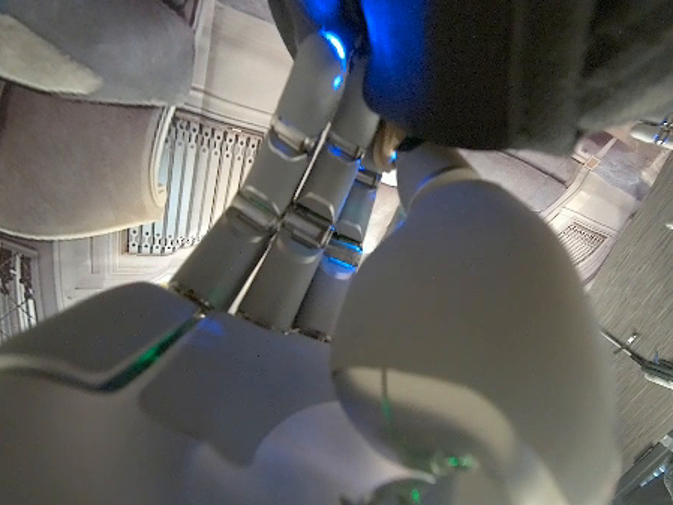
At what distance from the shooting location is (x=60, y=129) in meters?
0.380

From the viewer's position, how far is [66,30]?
1.135ft

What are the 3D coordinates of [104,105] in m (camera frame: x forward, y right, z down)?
(0.372, -0.246, -0.145)

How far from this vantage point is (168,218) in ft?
1.449

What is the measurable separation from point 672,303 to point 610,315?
0.264 meters

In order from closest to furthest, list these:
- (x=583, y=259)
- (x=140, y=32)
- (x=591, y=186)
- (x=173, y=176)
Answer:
(x=140, y=32), (x=173, y=176), (x=591, y=186), (x=583, y=259)

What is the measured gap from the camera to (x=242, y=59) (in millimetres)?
375

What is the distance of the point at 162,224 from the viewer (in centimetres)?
44.4

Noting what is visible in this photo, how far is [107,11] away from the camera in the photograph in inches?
13.42

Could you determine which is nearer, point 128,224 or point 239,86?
point 239,86

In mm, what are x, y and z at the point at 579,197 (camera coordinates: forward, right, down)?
(758, 582, -122)

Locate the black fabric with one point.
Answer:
(514,51)

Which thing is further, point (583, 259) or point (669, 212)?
point (669, 212)

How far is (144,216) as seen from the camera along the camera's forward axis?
1.415 feet

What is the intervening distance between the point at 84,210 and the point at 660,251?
2.217 metres

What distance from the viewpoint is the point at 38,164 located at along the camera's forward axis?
0.393m

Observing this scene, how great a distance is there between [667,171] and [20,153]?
7.545ft

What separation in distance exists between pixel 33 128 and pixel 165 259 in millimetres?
189
